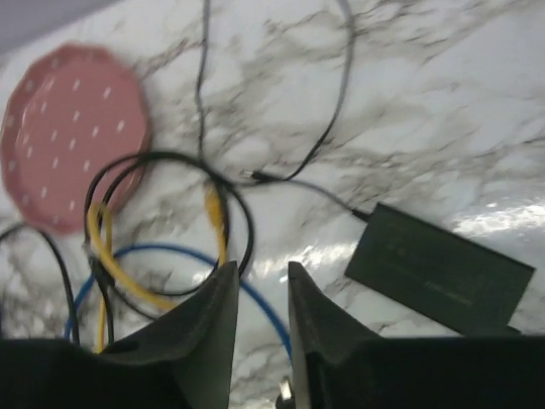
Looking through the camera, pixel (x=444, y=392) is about 3.0 cm away.
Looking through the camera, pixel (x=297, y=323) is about 9.2 cm away.
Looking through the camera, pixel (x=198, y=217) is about 36.3 cm away.
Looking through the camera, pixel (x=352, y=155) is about 31.6 cm away.
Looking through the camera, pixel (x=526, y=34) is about 27.9 cm away.
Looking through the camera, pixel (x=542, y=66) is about 27.3 cm away.
